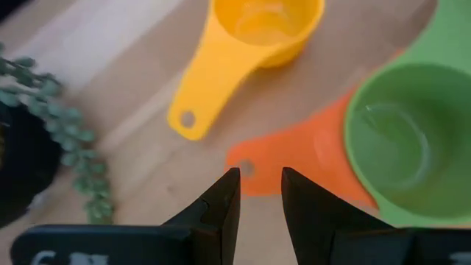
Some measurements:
**Question:** Keeping the gripper still, would the green cup at (408, 121) need to go left to be in line with it? (Y/N)
**Answer:** Y

**Question:** Reply with right or left: which side of the green cup at (408, 121) is the yellow cup at (257, 32) on in the image?
**Answer:** left

**Question:** Vertically in the image, from the yellow cup at (257, 32) to the green cup at (408, 121): up or down?
**Answer:** down

